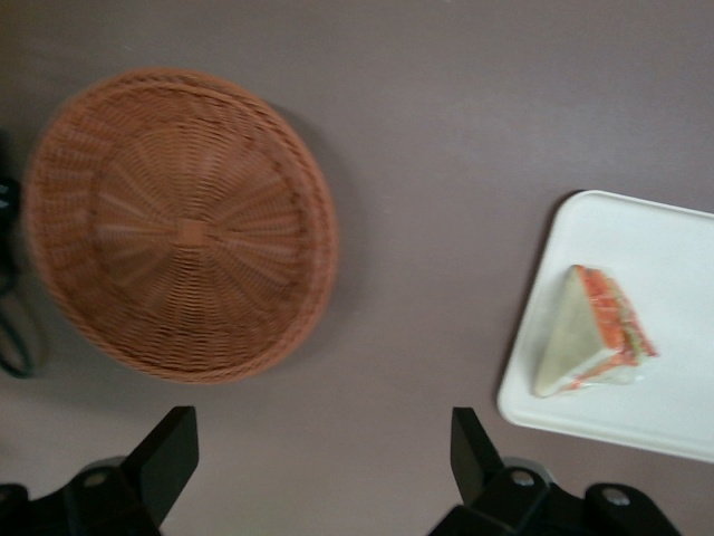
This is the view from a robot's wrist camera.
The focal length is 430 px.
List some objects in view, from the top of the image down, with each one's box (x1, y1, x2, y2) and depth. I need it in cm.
brown wicker basket: [25, 69, 337, 383]; 43.5 cm
white rectangular tray: [499, 191, 714, 462]; 43.9 cm
sandwich wedge: [534, 265, 657, 396]; 37.5 cm

